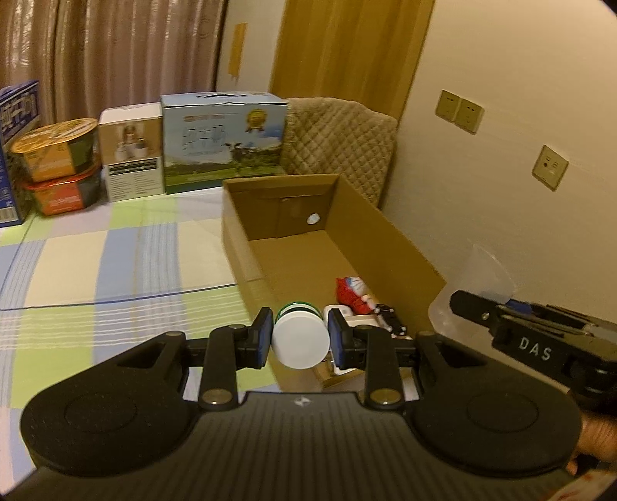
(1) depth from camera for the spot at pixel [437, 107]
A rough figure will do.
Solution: 79cm
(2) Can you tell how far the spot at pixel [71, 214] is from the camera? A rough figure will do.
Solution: 47cm
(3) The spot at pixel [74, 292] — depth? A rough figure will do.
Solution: 35cm
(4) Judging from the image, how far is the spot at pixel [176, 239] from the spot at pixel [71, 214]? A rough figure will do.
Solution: 27cm
